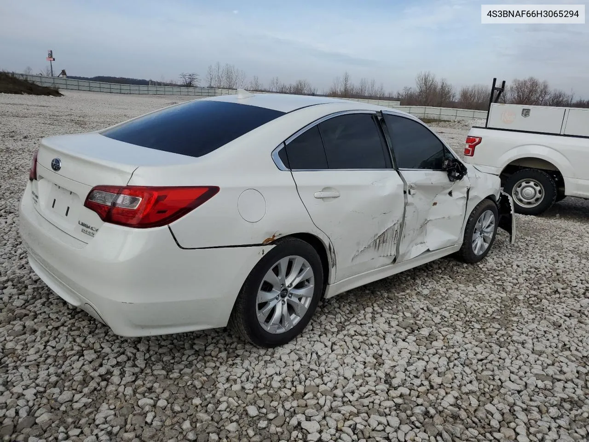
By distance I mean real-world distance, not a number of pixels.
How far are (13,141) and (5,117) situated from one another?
242 inches

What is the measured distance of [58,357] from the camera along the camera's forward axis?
2828 millimetres

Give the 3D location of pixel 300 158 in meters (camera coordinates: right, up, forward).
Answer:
(0.04, 0.41, 3.00)

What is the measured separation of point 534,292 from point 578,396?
173cm

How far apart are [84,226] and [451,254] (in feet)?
12.9

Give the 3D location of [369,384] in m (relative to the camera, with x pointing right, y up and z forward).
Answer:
(0.47, -1.02, 2.84)

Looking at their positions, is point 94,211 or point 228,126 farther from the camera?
point 228,126

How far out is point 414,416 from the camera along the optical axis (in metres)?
2.59

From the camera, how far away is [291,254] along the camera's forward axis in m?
2.85

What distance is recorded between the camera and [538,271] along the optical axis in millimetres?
5055

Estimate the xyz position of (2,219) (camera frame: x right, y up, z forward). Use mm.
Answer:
(-3376, 19, 5277)

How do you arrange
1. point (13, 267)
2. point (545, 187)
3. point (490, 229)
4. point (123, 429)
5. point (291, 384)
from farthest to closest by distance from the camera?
1. point (545, 187)
2. point (490, 229)
3. point (13, 267)
4. point (291, 384)
5. point (123, 429)

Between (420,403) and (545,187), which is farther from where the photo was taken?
(545,187)

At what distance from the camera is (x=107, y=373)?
273 centimetres

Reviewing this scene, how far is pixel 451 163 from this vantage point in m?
4.23

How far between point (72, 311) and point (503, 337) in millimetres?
3276

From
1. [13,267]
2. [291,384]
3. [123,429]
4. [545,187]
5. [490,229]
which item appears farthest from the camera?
[545,187]

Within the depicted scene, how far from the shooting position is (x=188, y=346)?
121 inches

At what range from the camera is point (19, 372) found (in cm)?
265

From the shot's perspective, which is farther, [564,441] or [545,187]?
[545,187]

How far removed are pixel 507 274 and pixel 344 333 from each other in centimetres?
244

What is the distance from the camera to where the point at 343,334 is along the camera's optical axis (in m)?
3.39

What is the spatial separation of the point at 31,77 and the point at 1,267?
4617 cm
